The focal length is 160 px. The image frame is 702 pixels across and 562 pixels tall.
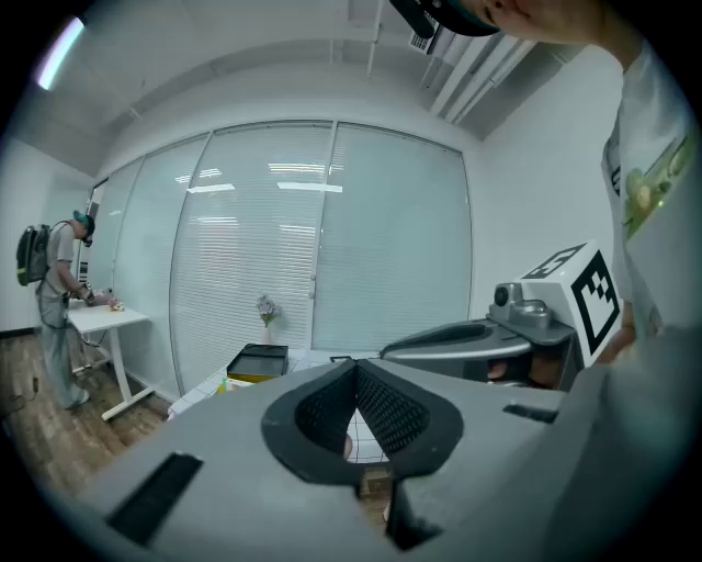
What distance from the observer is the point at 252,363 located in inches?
21.47

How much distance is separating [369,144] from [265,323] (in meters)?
1.38

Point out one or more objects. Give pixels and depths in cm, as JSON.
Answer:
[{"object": "container", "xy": [256, 363], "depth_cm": 55.1}]

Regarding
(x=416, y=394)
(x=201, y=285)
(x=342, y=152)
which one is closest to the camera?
(x=416, y=394)

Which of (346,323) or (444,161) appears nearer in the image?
(346,323)

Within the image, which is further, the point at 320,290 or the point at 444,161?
the point at 444,161

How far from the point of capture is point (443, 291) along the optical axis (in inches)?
40.17

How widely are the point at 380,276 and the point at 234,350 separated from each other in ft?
3.41

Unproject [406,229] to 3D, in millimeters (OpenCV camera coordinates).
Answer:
(349, -322, 1009)

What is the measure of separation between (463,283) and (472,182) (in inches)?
33.24

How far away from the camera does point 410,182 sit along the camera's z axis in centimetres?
102.7

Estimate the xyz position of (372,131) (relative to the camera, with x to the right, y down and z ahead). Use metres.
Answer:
(0.157, -1.151, 1.019)

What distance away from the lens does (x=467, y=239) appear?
3.451 ft

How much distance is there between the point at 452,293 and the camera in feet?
3.37

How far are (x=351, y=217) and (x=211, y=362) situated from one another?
135.1 centimetres

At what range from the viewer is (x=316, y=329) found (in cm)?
93.9

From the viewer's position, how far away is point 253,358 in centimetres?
58.5

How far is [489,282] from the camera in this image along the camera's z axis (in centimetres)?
98.7
